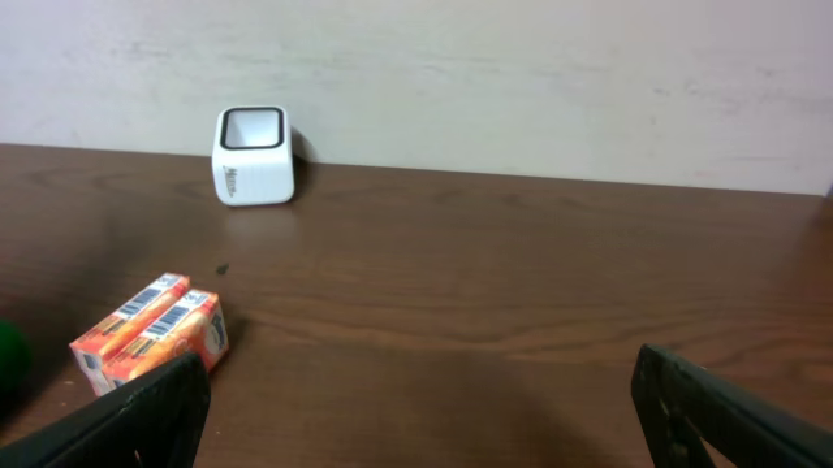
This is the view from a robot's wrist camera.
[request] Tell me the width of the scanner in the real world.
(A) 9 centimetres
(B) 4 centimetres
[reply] A
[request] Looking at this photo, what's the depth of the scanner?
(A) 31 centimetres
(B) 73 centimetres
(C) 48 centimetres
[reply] C
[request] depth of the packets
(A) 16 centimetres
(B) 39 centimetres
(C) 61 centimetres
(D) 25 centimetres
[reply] D
